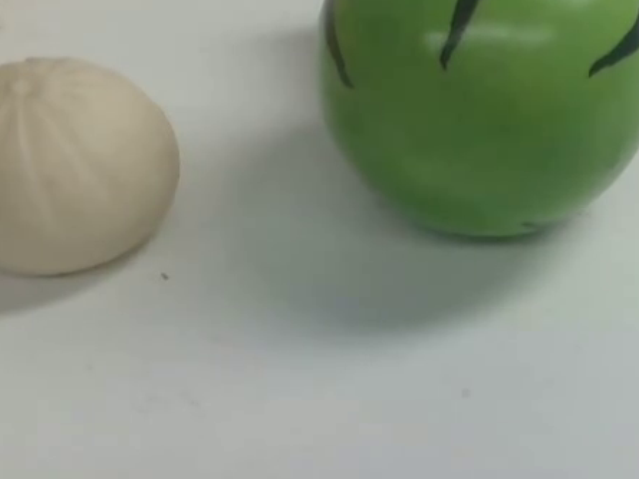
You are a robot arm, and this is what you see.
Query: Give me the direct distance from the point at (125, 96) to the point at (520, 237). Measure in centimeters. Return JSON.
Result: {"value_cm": 9.3}
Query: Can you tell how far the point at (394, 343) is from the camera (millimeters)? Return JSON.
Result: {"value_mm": 279}
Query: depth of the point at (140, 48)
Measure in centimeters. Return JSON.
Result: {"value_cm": 35.9}
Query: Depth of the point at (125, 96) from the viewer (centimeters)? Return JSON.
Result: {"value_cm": 29.2}
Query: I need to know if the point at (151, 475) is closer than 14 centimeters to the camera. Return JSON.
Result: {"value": false}
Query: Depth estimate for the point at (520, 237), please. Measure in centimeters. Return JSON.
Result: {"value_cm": 29.7}
